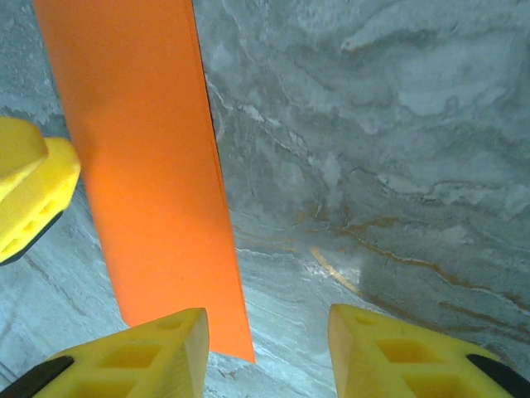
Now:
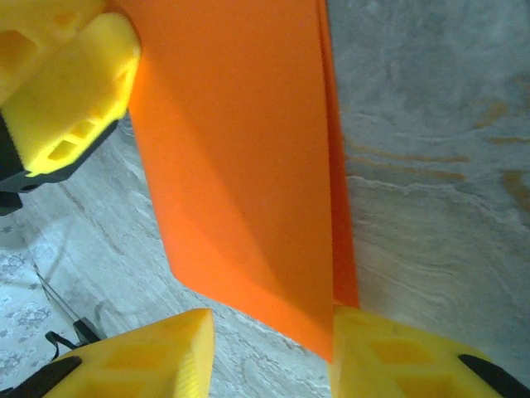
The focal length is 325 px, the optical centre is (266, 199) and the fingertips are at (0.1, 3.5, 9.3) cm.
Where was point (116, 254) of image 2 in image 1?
[78, 316]
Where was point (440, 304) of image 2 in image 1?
[301, 326]
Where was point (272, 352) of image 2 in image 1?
[212, 383]
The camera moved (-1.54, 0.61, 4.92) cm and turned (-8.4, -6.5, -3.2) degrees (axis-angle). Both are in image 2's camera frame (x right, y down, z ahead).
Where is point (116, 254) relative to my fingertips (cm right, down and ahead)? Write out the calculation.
Match in image 1: (78, 316)
Lens distortion: small, but the parallax is too slight for a reliable depth
Depth ≈ 22.3 cm
Right of the camera = (x - centre x) * depth / focal length = (116 - 266) * 22.3 / 325 = -10.3 cm
Down from the camera = (y - centre y) * depth / focal length = (254 - 199) * 22.3 / 325 = 3.8 cm
Offset = (right, down, depth) - fingertips = (-10.3, 3.8, 22.3) - (0.1, 3.5, 9.3) = (-10.4, 0.3, 13.0) cm
Between the fingers? no
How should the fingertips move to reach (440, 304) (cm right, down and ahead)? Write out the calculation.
Match in image 1: (301, 326)
Lens distortion: small
Without the rotation = (301, 326) rotated by (8.4, 6.5, 3.2) degrees = (331, 278)
Disparity in x = 331 - 440 = -109 px
Pixels from centre = 331 - 266 = 65 px
Depth = (focal length * move right - pixels from centre * move ahead) / disparity = (325 * (-1.54) - 65 * 4.92) / (-109) = (-500.5 - 319.8) / (-109) = -820.3 / (-109) = 7.5 cm
Right of the camera = (x - centre x) * depth / focal length = (440 - 266) * 7.5 / 325 = 4.0 cm
Down from the camera = (y - centre y) * depth / focal length = (304 - 199) * 7.5 / 325 = 2.4 cm
Offset = (right, down, depth) - fingertips = (4.0, 2.4, 7.5) - (0.1, 3.5, 9.3) = (3.9, -1.1, -1.8) cm
Between the fingers? maybe
